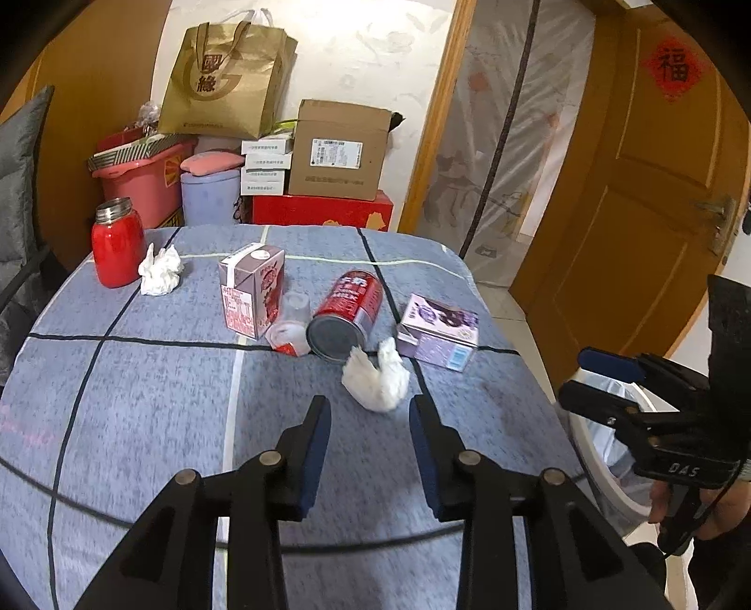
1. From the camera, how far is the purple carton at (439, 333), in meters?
0.248 m.
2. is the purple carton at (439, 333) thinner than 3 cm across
No.
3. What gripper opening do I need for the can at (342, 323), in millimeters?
46 mm.
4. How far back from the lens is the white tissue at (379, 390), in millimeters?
207 mm.
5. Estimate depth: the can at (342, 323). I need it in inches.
8.8 in.
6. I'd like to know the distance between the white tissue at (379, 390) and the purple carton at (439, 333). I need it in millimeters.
79 mm.
